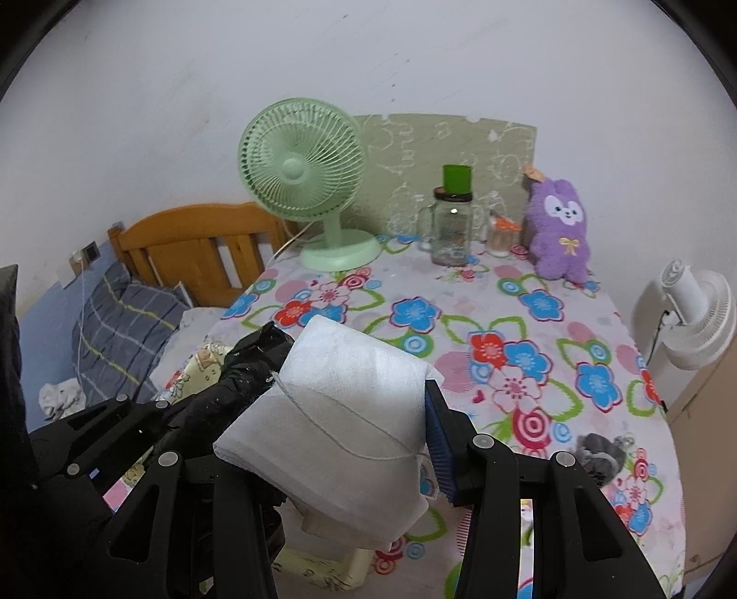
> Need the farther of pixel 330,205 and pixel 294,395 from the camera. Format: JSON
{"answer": "pixel 330,205"}
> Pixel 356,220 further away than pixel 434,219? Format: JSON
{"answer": true}
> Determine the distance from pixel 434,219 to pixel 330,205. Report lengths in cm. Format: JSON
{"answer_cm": 18.4}
